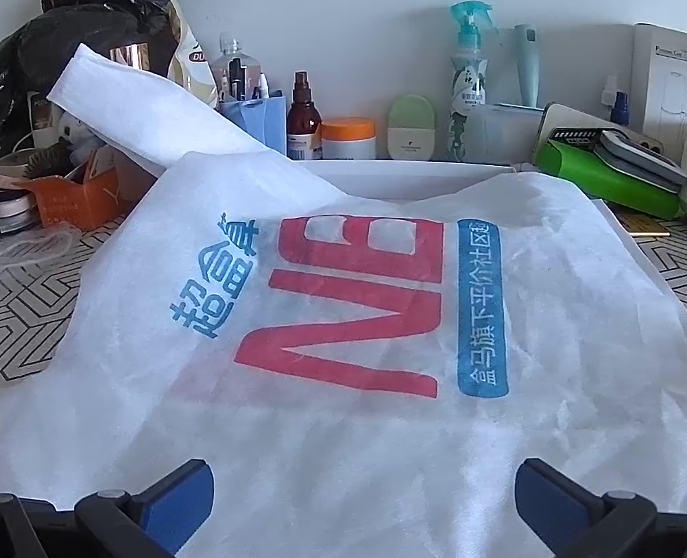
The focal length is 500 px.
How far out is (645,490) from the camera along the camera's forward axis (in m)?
0.180

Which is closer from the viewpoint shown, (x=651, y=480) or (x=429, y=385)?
(x=651, y=480)

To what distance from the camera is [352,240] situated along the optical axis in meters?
0.336

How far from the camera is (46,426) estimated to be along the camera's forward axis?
8.53 inches

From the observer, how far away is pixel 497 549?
167 mm

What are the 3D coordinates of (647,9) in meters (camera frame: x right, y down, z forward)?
(0.361, -0.345, 0.487)

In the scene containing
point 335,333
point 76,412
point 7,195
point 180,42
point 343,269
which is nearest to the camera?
point 76,412

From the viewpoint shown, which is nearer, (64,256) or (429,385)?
(429,385)

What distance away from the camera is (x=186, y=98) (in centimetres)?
43.2

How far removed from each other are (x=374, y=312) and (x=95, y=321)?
6.44 inches

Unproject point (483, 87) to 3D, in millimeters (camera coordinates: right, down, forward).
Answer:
(159, -228, 561)

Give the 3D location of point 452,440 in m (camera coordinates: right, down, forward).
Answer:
(0.048, 0.070, 0.215)

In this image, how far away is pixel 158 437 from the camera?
0.223 meters

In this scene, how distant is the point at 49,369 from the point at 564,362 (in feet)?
0.931

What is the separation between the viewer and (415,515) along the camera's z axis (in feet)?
0.594

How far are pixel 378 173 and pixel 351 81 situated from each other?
0.181m

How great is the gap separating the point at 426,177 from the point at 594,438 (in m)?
0.339

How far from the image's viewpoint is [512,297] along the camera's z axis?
295 mm

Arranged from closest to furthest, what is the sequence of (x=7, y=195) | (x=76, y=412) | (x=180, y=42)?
(x=76, y=412)
(x=180, y=42)
(x=7, y=195)

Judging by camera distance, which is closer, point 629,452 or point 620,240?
point 629,452

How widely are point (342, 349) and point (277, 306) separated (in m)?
0.056

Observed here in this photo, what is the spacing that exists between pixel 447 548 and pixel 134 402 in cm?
16.6

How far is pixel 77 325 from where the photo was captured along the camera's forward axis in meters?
0.268
